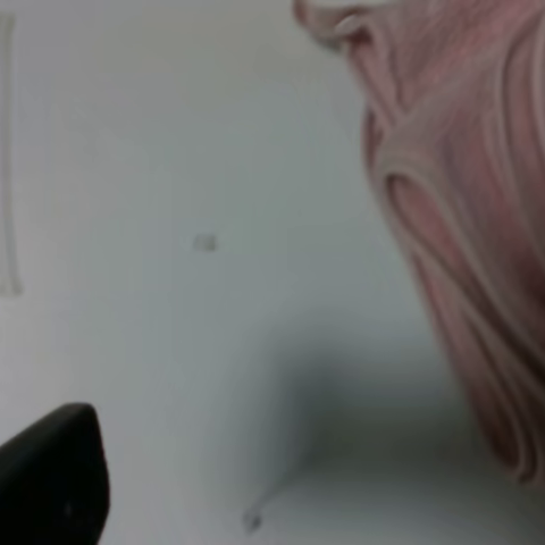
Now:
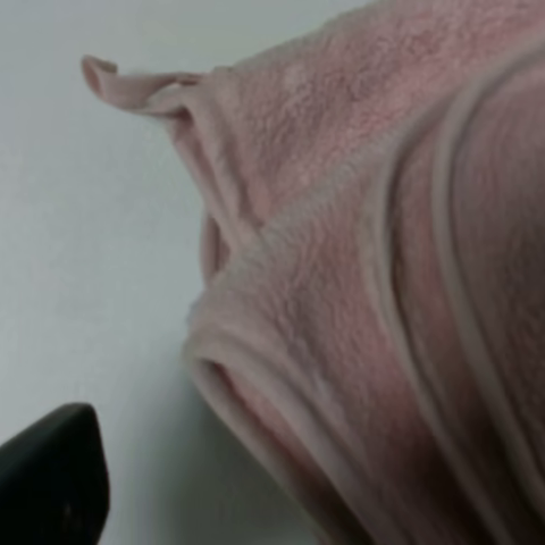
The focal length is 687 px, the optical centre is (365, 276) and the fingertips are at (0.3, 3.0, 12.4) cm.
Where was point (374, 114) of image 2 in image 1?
[481, 36]
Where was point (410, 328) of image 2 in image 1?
[516, 165]
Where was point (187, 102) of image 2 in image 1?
[368, 22]
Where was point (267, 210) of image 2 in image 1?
[412, 101]
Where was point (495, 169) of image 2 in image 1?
out of view
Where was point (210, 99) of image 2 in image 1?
[383, 19]
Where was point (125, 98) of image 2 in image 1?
[322, 24]
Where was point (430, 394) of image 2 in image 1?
[527, 212]
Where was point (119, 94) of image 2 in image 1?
[318, 21]
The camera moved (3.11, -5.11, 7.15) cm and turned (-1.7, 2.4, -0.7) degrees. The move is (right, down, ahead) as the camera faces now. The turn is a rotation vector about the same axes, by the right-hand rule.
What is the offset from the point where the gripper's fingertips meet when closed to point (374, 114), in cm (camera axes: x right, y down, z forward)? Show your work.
Match in image 1: (481, 36)
Lens distortion: small
With the camera's turn undone = (481, 36) rotated by (1.7, -2.4, 0.7) degrees = (456, 16)
Shift in y = 16 - 114 = -98 px
Pixels from centre = 16 - 276 = -260 px
Depth = (focal length * move down - pixels from centre * move ahead) / shift = (687 * (-5.11) - (-260) * 7.15) / (-98) = (-3510.57 - (-1859)) / (-98) = -1651.57 / (-98) = 16.9 cm
Right of the camera = (x - centre x) * depth / focal length = (374 - 365) * 16.9 / 687 = 0.2 cm
Down from the camera = (y - centre y) * depth / focal length = (114 - 276) * 16.9 / 687 = -4.0 cm
From the fingertips = (right, down, depth) - fingertips = (0.2, -4.0, 16.9) - (0.3, 3.0, 12.4) = (-0.1, -7.0, 4.5) cm
Between the fingers? no
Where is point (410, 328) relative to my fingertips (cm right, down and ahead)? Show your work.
Match in image 1: (516, 165)
Lens distortion: small
With the camera's turn undone = (516, 165) rotated by (1.7, -2.4, 0.7) degrees = (488, 147)
Shift in y = 147 - 328 = -181 px
Pixels from centre = 147 - 276 = -129 px
Depth = (focal length * move down - pixels from centre * move ahead) / shift = (687 * (-5.11) - (-129) * 7.15) / (-181) = (-3510.57 - (-922.35)) / (-181) = -2588.22 / (-181) = 14.3 cm
Right of the camera = (x - centre x) * depth / focal length = (410 - 365) * 14.3 / 687 = 0.9 cm
Down from the camera = (y - centre y) * depth / focal length = (328 - 276) * 14.3 / 687 = 1.1 cm
From the fingertips = (right, down, depth) - fingertips = (0.9, 1.1, 14.3) - (0.3, 3.0, 12.4) = (0.6, -1.9, 1.9) cm
Between the fingers? no
